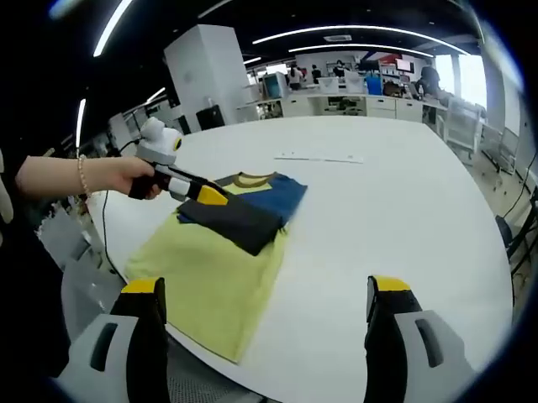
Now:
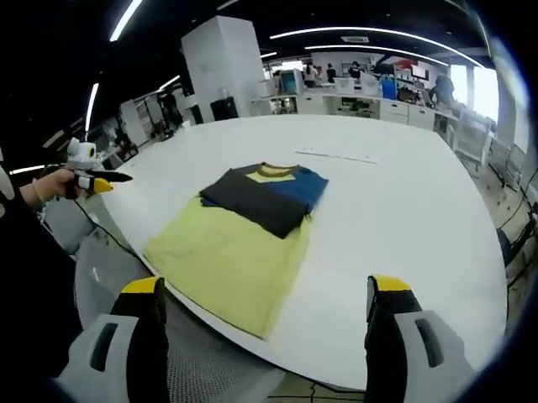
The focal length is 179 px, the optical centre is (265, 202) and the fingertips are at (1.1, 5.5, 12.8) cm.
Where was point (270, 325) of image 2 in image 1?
[242, 348]
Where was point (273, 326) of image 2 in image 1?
[245, 348]
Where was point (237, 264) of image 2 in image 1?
[209, 283]
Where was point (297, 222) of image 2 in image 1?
[270, 237]
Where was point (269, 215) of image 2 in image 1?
[242, 230]
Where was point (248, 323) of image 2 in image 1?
[219, 346]
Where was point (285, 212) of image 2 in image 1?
[259, 226]
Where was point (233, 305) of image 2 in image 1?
[205, 326]
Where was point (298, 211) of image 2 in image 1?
[272, 225]
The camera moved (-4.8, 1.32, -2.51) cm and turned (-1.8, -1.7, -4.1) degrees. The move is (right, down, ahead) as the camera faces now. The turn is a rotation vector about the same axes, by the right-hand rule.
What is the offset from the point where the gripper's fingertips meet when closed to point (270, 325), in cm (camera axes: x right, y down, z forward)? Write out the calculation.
Match in image 1: (242, 348)
Lens distortion: too large to triangulate
Estimated depth ≈ 20.9 cm
Right of the camera ≈ 0.8 cm
Down from the camera ≈ 17.5 cm
From the fingertips = (right, down, depth) − fingertips = (0.8, 17.5, 20.9) − (1.1, 5.5, 12.8) = (-0.3, 12.0, 8.1) cm
Between the fingers? no
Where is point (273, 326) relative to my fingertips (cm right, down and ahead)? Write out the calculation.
Match in image 1: (245, 348)
Lens distortion: too large to triangulate
Estimated depth ≈ 20.7 cm
Right of the camera ≈ 1.2 cm
Down from the camera ≈ 17.5 cm
From the fingertips = (right, down, depth) − fingertips = (1.2, 17.5, 20.7) − (1.1, 5.5, 12.8) = (0.1, 12.0, 7.9) cm
Between the fingers? no
